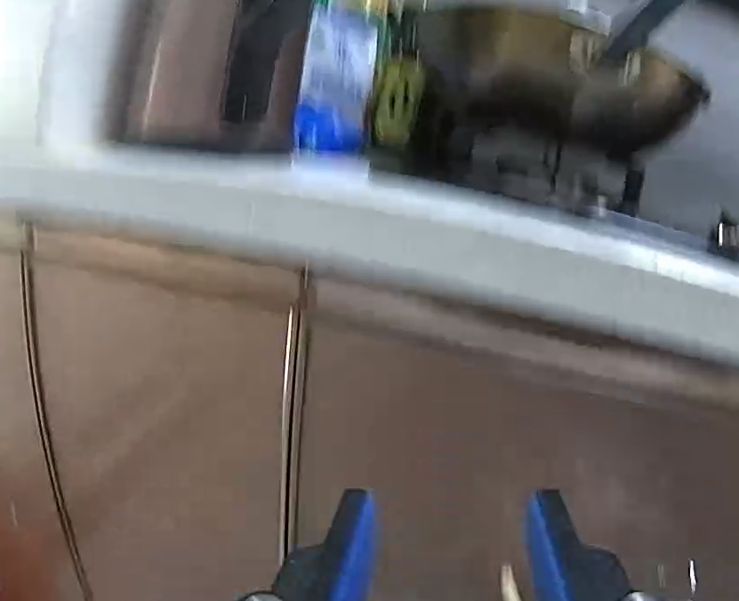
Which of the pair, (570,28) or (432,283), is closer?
(432,283)

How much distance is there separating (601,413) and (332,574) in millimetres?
275

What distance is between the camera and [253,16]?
345 millimetres

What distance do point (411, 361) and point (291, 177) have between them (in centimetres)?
14.2

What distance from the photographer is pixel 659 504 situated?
0.32 m

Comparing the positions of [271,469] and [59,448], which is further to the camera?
[59,448]

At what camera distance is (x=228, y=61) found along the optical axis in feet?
1.20

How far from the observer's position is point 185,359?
0.38 metres

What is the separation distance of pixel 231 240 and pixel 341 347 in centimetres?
9.8

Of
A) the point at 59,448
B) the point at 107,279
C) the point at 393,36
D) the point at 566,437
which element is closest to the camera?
the point at 566,437

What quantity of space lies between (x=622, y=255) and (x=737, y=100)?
2.267ft

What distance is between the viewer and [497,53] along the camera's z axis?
450mm

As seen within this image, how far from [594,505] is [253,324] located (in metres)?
0.27

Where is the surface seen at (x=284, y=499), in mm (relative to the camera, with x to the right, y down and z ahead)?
(-69, 150, 398)

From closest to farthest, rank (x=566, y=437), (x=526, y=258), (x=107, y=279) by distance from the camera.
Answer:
(x=526, y=258) → (x=566, y=437) → (x=107, y=279)

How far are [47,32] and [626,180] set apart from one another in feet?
1.95

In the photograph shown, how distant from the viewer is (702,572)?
32.9 cm

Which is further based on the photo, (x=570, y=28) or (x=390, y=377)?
(x=570, y=28)

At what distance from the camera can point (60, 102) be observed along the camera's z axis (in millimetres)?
368

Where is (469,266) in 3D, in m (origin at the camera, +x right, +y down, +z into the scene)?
(0.056, -0.020, 0.306)

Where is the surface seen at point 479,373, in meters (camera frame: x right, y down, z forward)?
(0.067, 0.045, 0.329)

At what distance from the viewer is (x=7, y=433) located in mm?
475

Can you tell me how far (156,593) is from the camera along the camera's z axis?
0.48m
